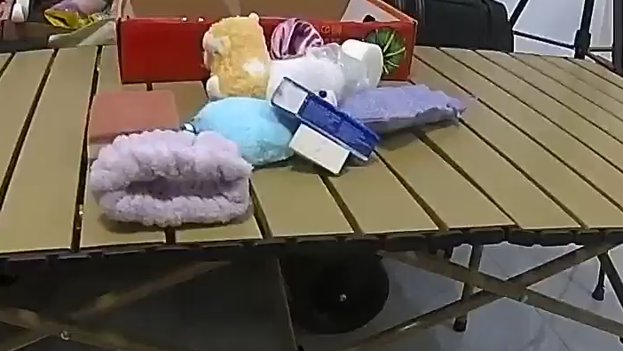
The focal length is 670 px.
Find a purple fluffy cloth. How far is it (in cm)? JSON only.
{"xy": [169, 181], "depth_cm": 41.3}
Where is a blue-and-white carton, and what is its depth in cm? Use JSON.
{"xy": [325, 122], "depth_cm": 48.8}
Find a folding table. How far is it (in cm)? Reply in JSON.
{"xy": [575, 170], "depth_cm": 54.8}
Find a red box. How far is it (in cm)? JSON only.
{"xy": [162, 52], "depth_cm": 67.7}
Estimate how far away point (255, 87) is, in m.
0.549
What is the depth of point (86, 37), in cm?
88.0
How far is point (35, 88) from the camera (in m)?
0.685
